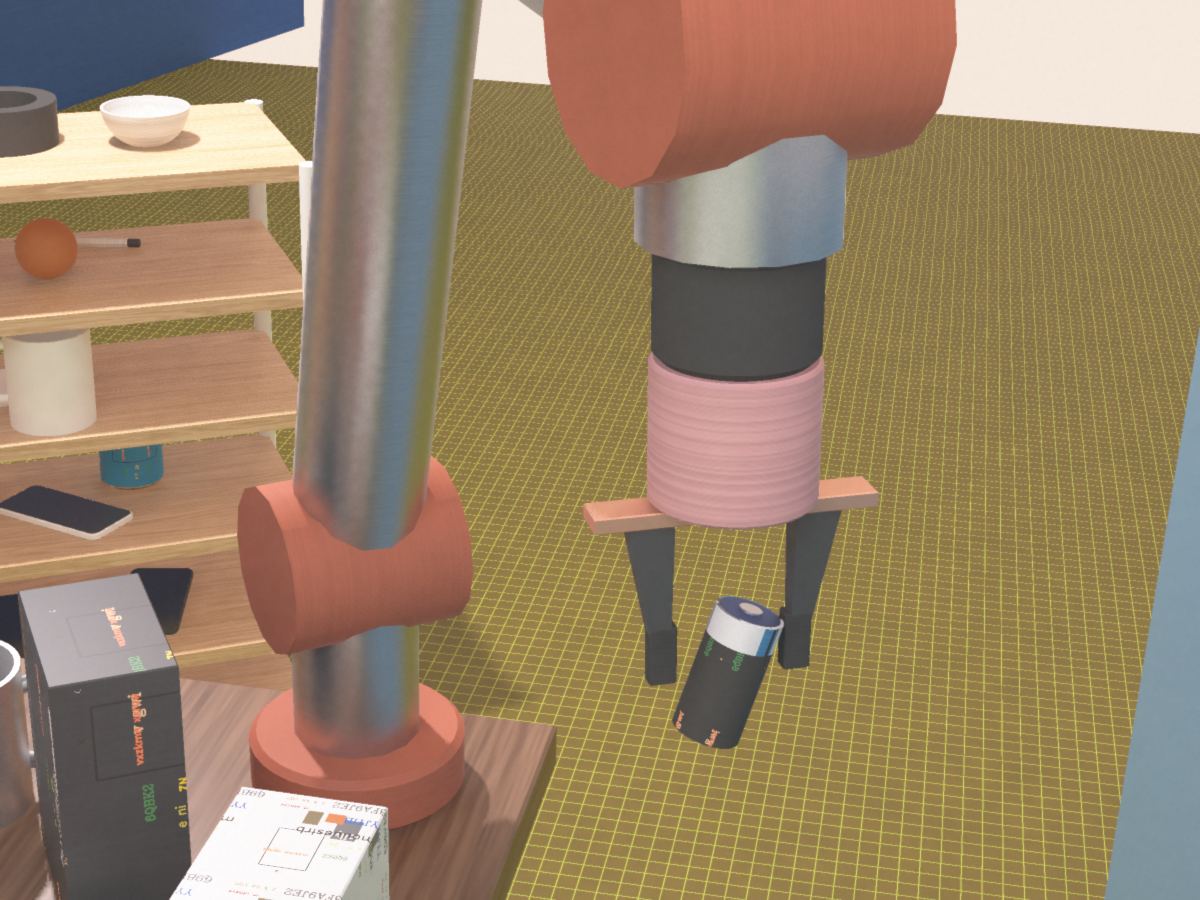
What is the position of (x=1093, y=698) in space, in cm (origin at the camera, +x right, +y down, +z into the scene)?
(64.0, 32.2, 254.4)

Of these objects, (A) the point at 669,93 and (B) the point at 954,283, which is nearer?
(A) the point at 669,93

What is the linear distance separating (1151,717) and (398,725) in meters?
0.407

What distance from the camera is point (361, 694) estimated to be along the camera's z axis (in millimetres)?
1060

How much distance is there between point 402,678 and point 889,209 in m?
3.573

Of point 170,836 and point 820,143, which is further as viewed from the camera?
point 170,836

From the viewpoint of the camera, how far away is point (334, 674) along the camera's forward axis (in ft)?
3.461

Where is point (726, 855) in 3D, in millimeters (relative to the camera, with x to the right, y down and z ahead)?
(142, 456, 2207)

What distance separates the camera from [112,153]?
6.881 feet

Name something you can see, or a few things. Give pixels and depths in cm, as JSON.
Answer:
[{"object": "battery", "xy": [727, 672], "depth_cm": 70.5}]

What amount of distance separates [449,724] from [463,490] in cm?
195.2

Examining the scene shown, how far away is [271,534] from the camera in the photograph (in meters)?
1.020

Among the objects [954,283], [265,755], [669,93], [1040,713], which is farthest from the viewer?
[954,283]

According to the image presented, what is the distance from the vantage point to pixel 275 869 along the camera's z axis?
775mm

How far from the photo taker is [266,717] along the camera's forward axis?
111.1 centimetres

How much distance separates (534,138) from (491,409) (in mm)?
1755

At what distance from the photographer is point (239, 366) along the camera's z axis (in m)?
2.313

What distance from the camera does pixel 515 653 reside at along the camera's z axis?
260.3 cm
